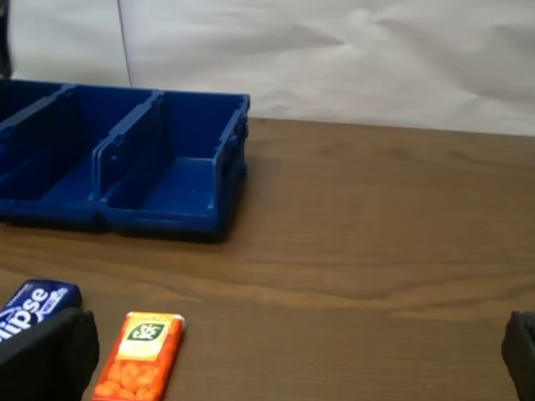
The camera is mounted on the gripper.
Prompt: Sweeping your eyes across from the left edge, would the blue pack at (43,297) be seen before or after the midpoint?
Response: before

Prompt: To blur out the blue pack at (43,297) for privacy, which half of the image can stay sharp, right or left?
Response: right

